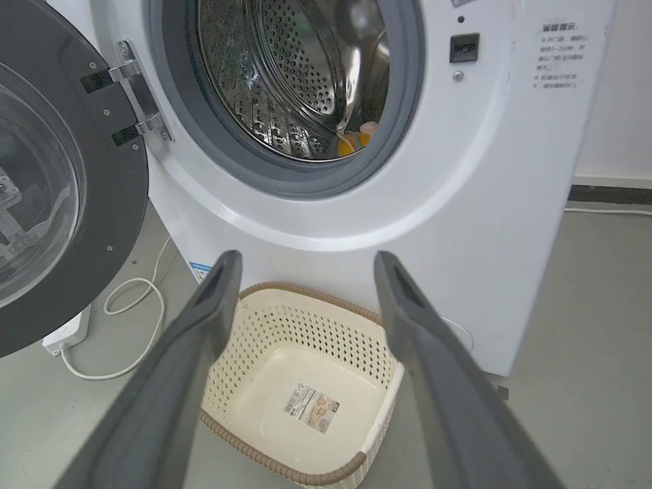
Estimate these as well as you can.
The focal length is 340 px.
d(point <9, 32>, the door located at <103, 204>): 0.214 metres
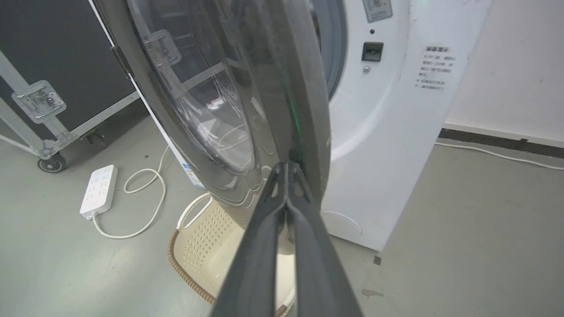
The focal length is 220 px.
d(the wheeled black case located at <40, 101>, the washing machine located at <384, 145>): 1.119 metres
